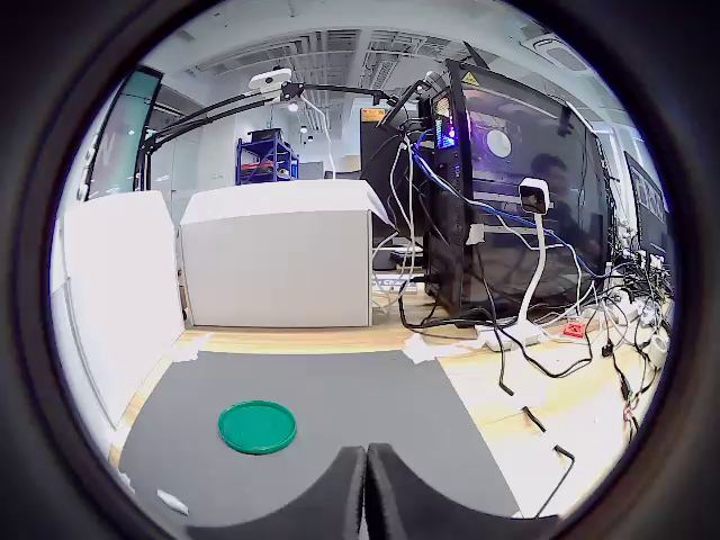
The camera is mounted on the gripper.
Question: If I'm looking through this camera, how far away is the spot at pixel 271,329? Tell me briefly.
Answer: The spot at pixel 271,329 sits 0.523 m from the camera.

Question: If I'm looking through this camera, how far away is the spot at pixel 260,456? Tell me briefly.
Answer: The spot at pixel 260,456 sits 0.229 m from the camera.

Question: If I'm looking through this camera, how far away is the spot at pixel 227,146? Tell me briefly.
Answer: The spot at pixel 227,146 sits 4.030 m from the camera.

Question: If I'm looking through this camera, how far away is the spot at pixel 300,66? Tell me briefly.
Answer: The spot at pixel 300,66 sits 3.545 m from the camera.

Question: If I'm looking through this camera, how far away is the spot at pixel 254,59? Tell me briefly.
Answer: The spot at pixel 254,59 sits 2.997 m from the camera.

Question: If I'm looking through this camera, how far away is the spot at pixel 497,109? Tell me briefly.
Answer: The spot at pixel 497,109 sits 0.410 m from the camera.

